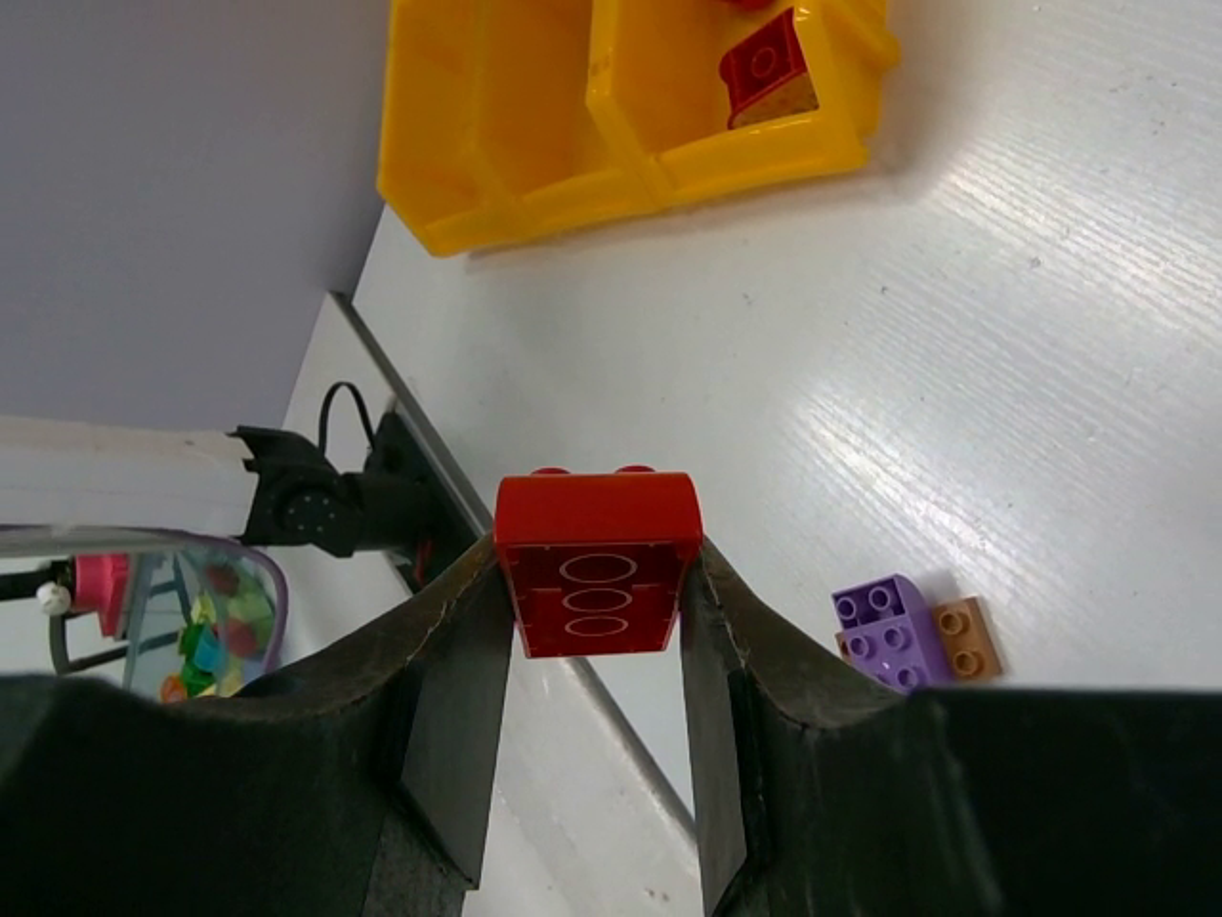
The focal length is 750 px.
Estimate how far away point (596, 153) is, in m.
0.478
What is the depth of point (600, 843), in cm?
45.5
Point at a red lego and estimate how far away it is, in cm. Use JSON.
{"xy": [596, 549], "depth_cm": 12.4}
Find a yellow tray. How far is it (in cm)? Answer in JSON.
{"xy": [541, 115], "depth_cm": 47.7}
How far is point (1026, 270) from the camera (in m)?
0.296
